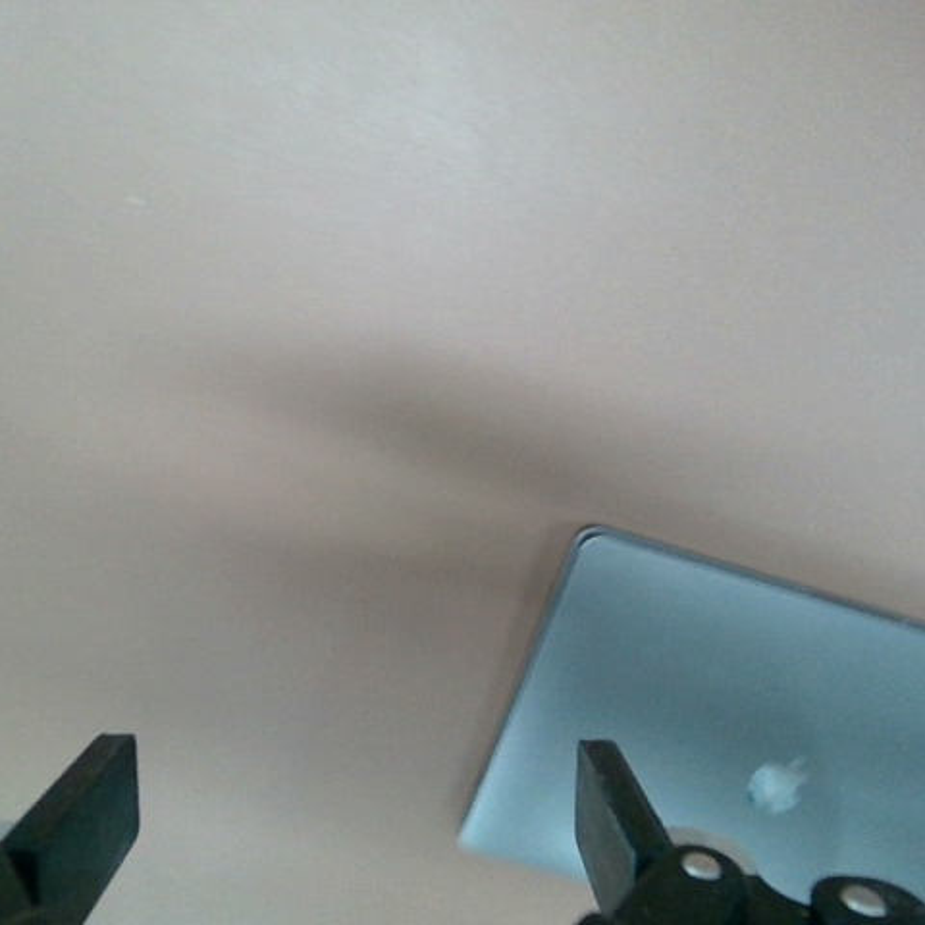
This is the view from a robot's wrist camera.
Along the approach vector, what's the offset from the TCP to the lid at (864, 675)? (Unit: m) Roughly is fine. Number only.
0.22
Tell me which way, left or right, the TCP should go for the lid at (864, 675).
right
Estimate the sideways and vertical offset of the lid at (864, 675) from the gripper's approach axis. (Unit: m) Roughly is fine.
right 0.25; down 0.07
